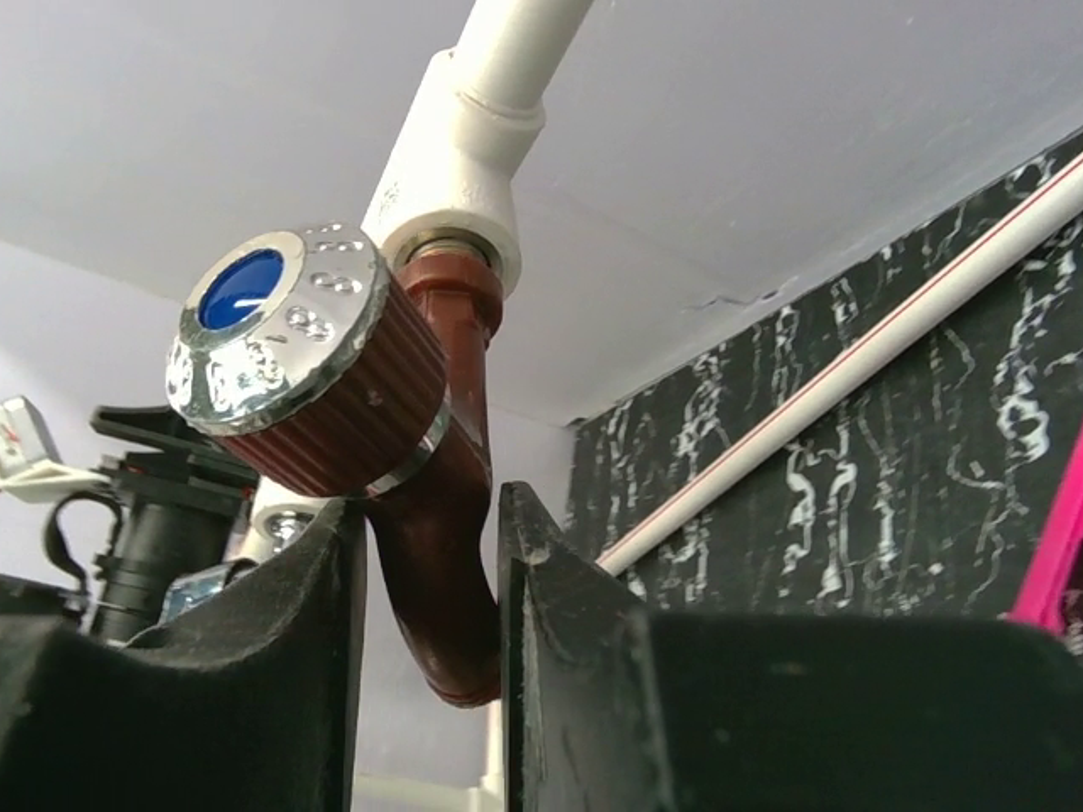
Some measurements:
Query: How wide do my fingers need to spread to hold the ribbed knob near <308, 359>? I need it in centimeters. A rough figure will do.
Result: 4 cm wide.
